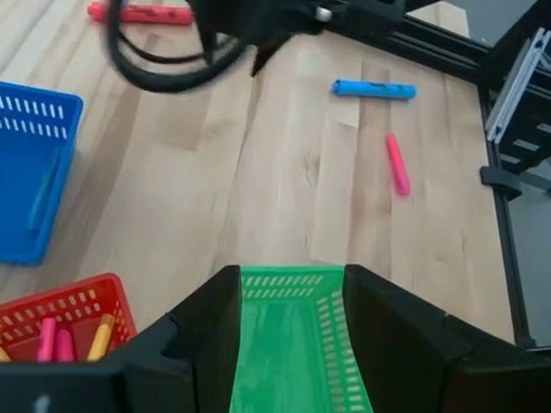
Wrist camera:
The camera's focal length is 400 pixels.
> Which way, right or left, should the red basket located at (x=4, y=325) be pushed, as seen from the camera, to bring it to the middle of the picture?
right
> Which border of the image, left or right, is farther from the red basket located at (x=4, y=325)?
right
